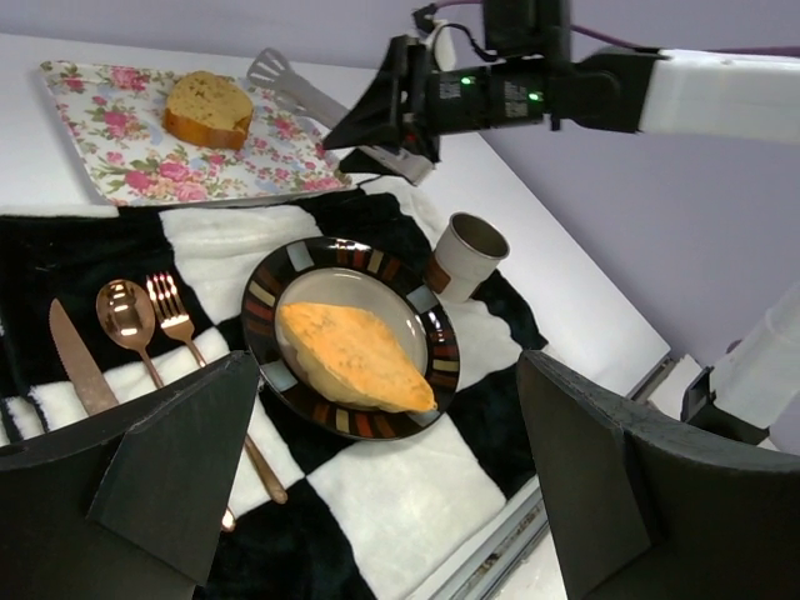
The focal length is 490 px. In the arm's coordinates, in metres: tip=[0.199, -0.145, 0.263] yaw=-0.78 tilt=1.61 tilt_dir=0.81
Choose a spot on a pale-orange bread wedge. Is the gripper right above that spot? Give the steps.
Pale-orange bread wedge: at (351, 355)
Going straight down, the gripper lands at: (222, 556)
Offset right in the image ≈ 0.062 m
Offset up in the image ≈ 0.150 m
Image right, in the arm's axes = (cos(yaw), sin(yaw)) = (cos(-0.78), sin(-0.78)) = (0.711, -0.703)
Image up, in the arm's axes = (-sin(yaw), cos(yaw)) = (0.703, 0.711)
Move = offset right × image right + offset up × image up = 0.062 × (0.711, -0.703) + 0.150 × (0.703, 0.711) = (0.150, 0.063) m
New position = tip + move = (0.199, -0.145) + (0.150, 0.063) = (0.349, -0.082) m
Distance to move = √(0.150² + 0.063²) = 0.163 m
Lined up (within 0.02 m)? 0.163 ≥ 0.02, so no
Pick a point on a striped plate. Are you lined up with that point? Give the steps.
Striped plate: at (315, 269)
Going straight down, the gripper lands at: (222, 556)
Offset right in the image ≈ 0.028 m
Offset up in the image ≈ 0.267 m
Image right, in the arm's axes = (cos(yaw), sin(yaw)) = (cos(-0.78), sin(-0.78)) = (0.711, -0.703)
Image up, in the arm's axes = (-sin(yaw), cos(yaw)) = (0.703, 0.711)
Move = offset right × image right + offset up × image up = 0.028 × (0.711, -0.703) + 0.267 × (0.703, 0.711) = (0.208, 0.170) m
New position = tip + move = (0.199, -0.145) + (0.208, 0.170) = (0.407, 0.025) m
Distance to move = √(0.208² + 0.170²) = 0.269 m
Lined up (within 0.02 m)? 0.269 ≥ 0.02, so no
